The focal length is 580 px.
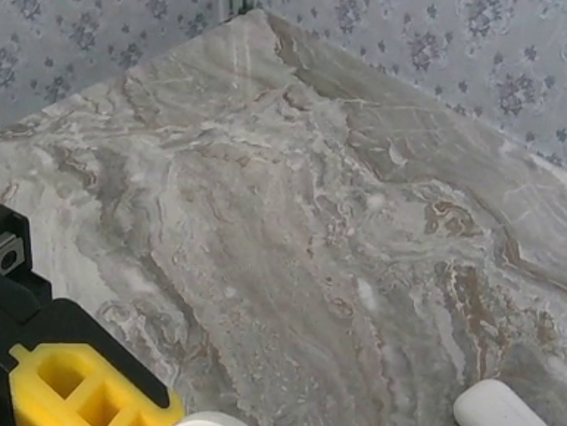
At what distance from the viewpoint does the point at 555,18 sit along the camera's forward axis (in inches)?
22.00

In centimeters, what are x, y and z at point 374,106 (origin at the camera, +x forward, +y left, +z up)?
(66.6, -9.9, 11.7)

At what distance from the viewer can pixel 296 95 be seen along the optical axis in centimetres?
68.2

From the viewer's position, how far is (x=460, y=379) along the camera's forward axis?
17.00 inches

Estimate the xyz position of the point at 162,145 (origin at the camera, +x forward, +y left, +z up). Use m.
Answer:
(0.618, 0.131, 0.073)

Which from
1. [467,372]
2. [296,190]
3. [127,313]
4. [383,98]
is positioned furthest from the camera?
[383,98]

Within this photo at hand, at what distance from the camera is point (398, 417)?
0.410 metres

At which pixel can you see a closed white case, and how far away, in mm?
(502, 423), 387 mm

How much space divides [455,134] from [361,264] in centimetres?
20.9

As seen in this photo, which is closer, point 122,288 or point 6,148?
point 122,288

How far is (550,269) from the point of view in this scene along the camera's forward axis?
19.96 inches

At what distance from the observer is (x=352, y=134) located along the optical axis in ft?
2.074

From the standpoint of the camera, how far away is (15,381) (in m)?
0.114

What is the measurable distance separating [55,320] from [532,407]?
387 millimetres

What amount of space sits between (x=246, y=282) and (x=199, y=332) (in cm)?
6.3

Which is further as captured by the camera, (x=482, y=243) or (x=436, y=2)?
(x=436, y=2)

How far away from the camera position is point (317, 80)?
704mm

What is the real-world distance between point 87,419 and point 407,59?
0.652m
